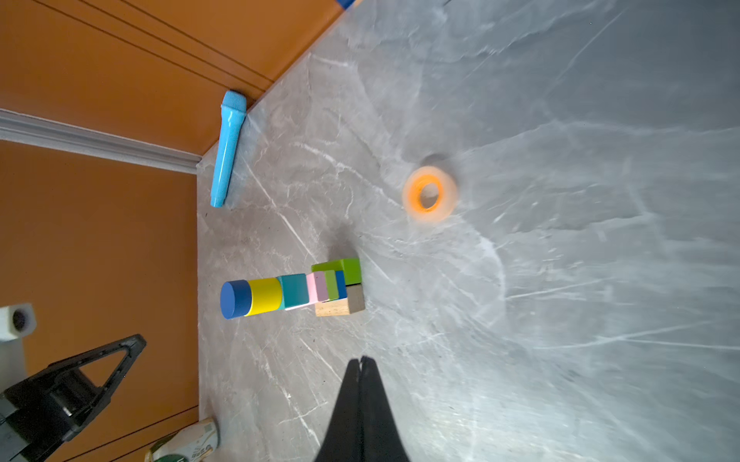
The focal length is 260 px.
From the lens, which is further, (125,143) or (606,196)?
(125,143)

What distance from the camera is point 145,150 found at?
0.680m

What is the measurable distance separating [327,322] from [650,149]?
352mm

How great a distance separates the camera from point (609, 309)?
180 mm

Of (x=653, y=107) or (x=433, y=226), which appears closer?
(x=653, y=107)

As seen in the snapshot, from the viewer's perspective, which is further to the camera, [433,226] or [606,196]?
[433,226]

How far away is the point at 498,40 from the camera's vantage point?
0.237 metres

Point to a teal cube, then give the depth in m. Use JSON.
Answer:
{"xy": [295, 290], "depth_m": 0.265}

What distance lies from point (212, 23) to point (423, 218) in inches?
17.00

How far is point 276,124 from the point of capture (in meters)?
0.478

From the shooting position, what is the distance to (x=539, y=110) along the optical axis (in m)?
0.213

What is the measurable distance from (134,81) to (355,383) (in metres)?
0.658

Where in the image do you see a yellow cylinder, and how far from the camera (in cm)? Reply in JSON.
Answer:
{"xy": [264, 295], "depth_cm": 24.3}

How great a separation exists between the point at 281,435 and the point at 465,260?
40.2 centimetres

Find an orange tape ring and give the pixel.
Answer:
(430, 193)

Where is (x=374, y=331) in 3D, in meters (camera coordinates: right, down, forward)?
(0.015, 0.119, 0.308)

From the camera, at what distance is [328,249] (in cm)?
36.8

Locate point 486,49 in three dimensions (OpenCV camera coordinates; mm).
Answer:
(117, -153, 243)

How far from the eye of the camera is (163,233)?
0.677 meters

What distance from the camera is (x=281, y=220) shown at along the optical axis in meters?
0.449
